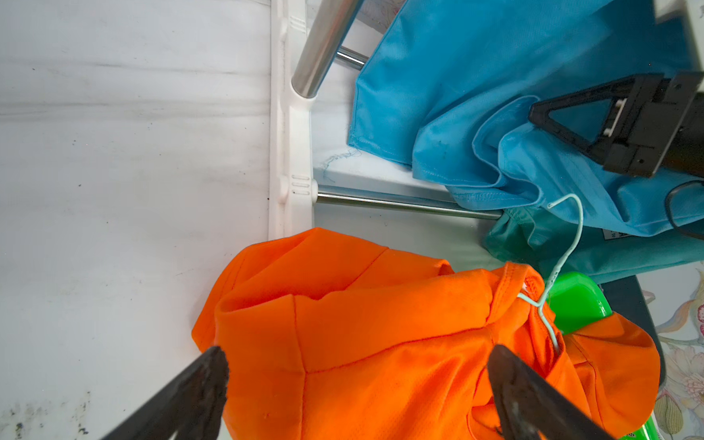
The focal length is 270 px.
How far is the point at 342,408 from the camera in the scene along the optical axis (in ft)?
0.375

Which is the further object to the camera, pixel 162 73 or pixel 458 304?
pixel 162 73

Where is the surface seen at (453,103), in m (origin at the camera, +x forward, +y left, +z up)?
(0.276, -0.108, 0.116)

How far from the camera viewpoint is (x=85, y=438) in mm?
157

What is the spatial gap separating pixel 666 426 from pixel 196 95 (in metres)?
0.960

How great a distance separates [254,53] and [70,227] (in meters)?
0.205

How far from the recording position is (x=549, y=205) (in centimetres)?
24.6

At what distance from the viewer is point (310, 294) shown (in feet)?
0.488

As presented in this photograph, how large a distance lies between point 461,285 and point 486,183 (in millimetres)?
164

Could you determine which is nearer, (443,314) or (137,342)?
(443,314)

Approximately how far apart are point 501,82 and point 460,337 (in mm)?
227

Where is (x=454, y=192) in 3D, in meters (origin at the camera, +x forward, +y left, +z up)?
(0.302, -0.118, 0.030)

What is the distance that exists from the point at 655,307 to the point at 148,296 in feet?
2.931

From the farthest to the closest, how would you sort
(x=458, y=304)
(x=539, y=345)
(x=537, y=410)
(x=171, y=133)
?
1. (x=539, y=345)
2. (x=171, y=133)
3. (x=458, y=304)
4. (x=537, y=410)

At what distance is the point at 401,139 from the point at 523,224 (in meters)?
0.194

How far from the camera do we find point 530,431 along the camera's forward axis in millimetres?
80

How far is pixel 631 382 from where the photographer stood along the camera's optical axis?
10.89 inches

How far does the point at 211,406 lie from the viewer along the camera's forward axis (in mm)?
90

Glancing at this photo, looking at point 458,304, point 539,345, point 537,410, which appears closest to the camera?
point 537,410

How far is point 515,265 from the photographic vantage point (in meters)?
0.192

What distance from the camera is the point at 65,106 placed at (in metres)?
0.188

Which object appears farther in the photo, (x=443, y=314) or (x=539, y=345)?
(x=539, y=345)

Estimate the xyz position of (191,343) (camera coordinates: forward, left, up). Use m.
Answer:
(0.190, 0.110, -0.079)
